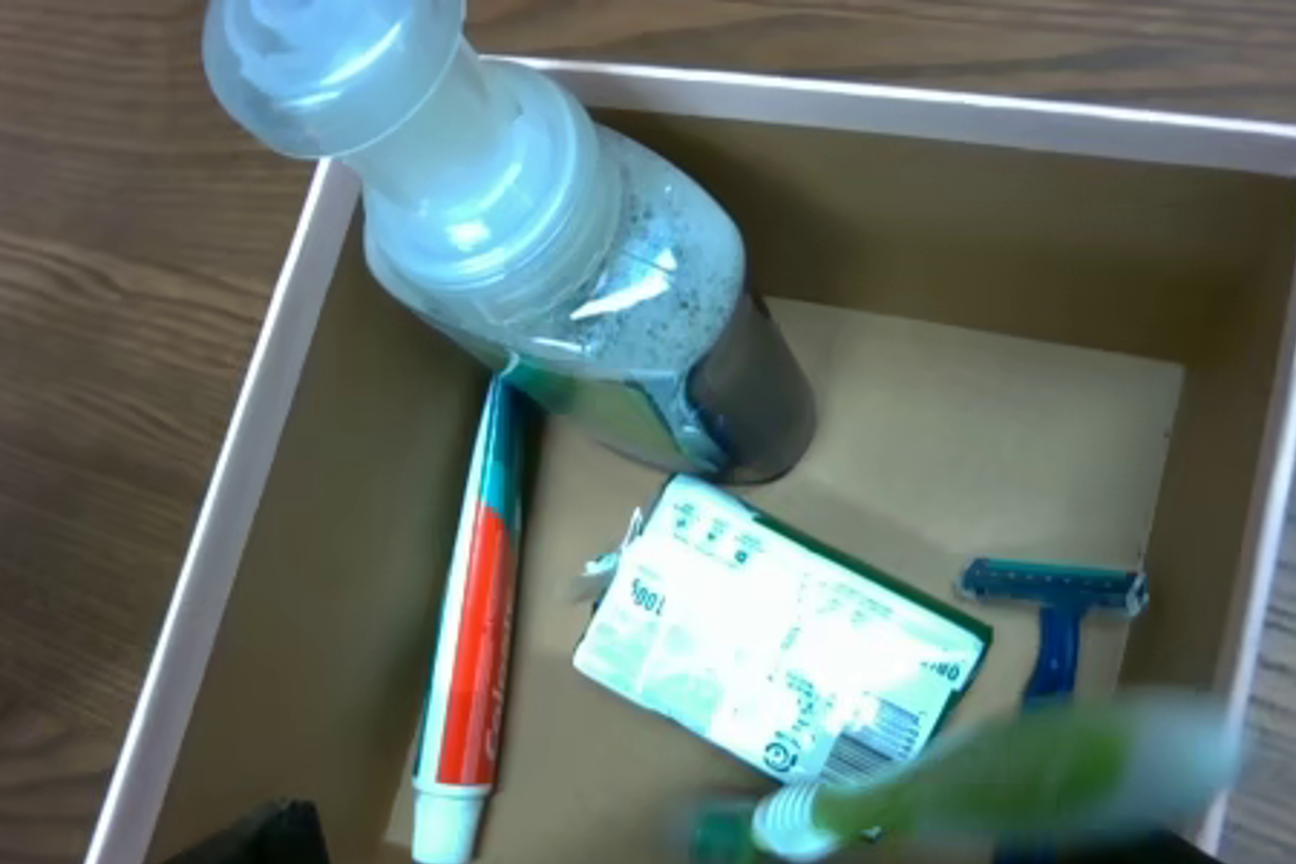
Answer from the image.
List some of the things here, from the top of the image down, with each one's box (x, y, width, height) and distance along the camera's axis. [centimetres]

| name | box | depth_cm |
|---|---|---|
| clear pump bottle | [204, 0, 611, 481] | 15.6 |
| white soap package | [573, 475, 418, 308] | 22.4 |

